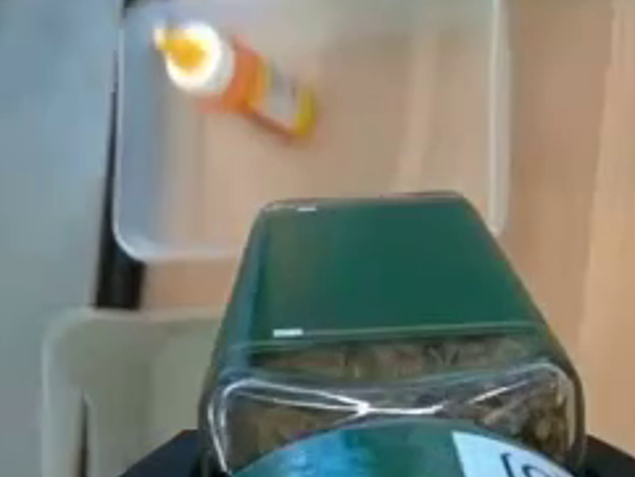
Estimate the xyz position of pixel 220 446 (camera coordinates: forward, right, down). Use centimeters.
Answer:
(8.9, -1.0, 2.2)

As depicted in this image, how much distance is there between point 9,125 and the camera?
5.448ft

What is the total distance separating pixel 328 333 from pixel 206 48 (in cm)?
29.2

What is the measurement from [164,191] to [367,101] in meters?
0.122

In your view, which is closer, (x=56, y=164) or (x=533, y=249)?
(x=533, y=249)

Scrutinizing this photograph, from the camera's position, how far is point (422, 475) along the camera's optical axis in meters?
0.069

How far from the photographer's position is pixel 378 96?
0.443 meters

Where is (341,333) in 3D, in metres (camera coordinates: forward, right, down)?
(0.096, 0.003, 0.011)

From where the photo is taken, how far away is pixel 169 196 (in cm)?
48.0

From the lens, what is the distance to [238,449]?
0.087 metres

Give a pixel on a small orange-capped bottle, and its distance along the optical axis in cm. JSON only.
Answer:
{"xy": [233, 75], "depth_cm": 38.0}

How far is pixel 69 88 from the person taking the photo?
160.9cm

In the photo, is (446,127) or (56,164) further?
(56,164)

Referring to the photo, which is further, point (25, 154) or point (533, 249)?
point (25, 154)

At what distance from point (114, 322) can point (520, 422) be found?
35.2 centimetres

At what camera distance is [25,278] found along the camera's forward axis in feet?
5.244

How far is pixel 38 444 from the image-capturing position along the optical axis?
5.048 feet

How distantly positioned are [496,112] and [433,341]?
0.971 feet
